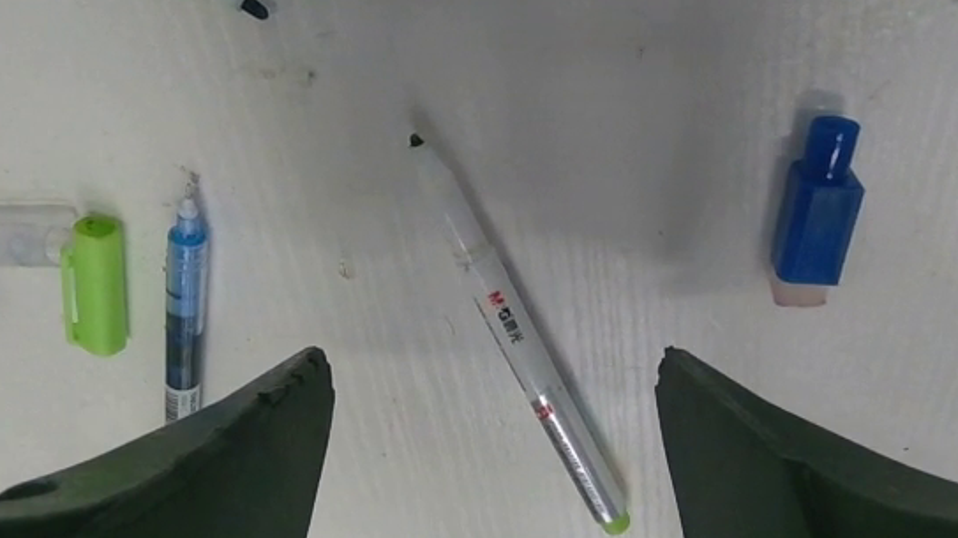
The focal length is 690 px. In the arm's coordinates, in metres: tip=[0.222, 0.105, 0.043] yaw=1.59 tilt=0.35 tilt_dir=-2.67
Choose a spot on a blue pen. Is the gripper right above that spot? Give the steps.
Blue pen: at (187, 240)
Where the gripper would land: (509, 307)
Gap right in the picture ≈ -0.080 m
Gap up in the picture ≈ 0.014 m
Picture right, in the arm's axes = (cos(yaw), sin(yaw)) = (cos(1.59), sin(1.59)) = (-0.019, 1.000)
Picture up, in the arm's axes = (-sin(yaw), cos(yaw)) = (-1.000, -0.019)
Move = gap right * picture right + gap up * picture up = -0.080 * (-0.019, 1.000) + 0.014 * (-1.000, -0.019) = (-0.012, -0.080) m
Target = tip + move = (0.222, 0.105) + (-0.012, -0.080) = (0.210, 0.025) m
Distance to move = sqrt((-0.012)^2 + (-0.080)^2) = 0.081 m
Lined up (within 0.02 m)? 0.081 >= 0.02, so no
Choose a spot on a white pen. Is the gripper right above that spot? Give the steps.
White pen: at (501, 307)
Where the gripper would land: (509, 307)
Gap right in the picture ≈ -0.002 m
Gap up in the picture ≈ 0.000 m
Picture right, in the arm's axes = (cos(yaw), sin(yaw)) = (cos(1.59), sin(1.59)) = (-0.019, 1.000)
Picture up, in the arm's axes = (-sin(yaw), cos(yaw)) = (-1.000, -0.019)
Move = gap right * picture right + gap up * picture up = -0.002 * (-0.019, 1.000) + 0.000 * (-1.000, -0.019) = (0.000, -0.002) m
Target = tip + move = (0.222, 0.105) + (0.000, -0.002) = (0.222, 0.103) m
Distance to move = sqrt(0.000^2 + (-0.002)^2) = 0.002 m
Lined up (within 0.02 m)? 0.002 < 0.02, so yes
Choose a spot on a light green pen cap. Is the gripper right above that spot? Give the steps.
Light green pen cap: at (94, 269)
Where the gripper would land: (509, 307)
Gap right in the picture ≈ -0.107 m
Gap up in the picture ≈ 0.004 m
Picture right, in the arm's axes = (cos(yaw), sin(yaw)) = (cos(1.59), sin(1.59)) = (-0.019, 1.000)
Picture up, in the arm's axes = (-sin(yaw), cos(yaw)) = (-1.000, -0.019)
Move = gap right * picture right + gap up * picture up = -0.107 * (-0.019, 1.000) + 0.004 * (-1.000, -0.019) = (-0.002, -0.107) m
Target = tip + move = (0.222, 0.105) + (-0.002, -0.107) = (0.220, -0.002) m
Distance to move = sqrt((-0.002)^2 + (-0.107)^2) = 0.107 m
Lined up (within 0.02 m)? 0.107 >= 0.02, so no
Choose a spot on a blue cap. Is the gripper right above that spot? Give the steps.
Blue cap: at (823, 198)
Where the gripper would land: (509, 307)
Gap right in the picture ≈ 0.062 m
Gap up in the picture ≈ 0.039 m
Picture right, in the arm's axes = (cos(yaw), sin(yaw)) = (cos(1.59), sin(1.59)) = (-0.019, 1.000)
Picture up, in the arm's axes = (-sin(yaw), cos(yaw)) = (-1.000, -0.019)
Move = gap right * picture right + gap up * picture up = 0.062 * (-0.019, 1.000) + 0.039 * (-1.000, -0.019) = (-0.040, 0.061) m
Target = tip + move = (0.222, 0.105) + (-0.040, 0.061) = (0.182, 0.166) m
Distance to move = sqrt((-0.040)^2 + 0.061^2) = 0.073 m
Lined up (within 0.02 m)? 0.073 >= 0.02, so no
